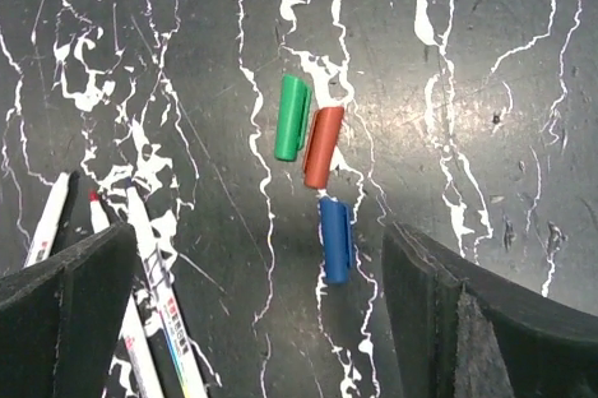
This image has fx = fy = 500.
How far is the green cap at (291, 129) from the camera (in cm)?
24.7
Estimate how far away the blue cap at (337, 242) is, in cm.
24.4
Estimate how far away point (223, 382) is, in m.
0.264
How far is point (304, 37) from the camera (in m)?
0.258
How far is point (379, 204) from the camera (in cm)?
25.4
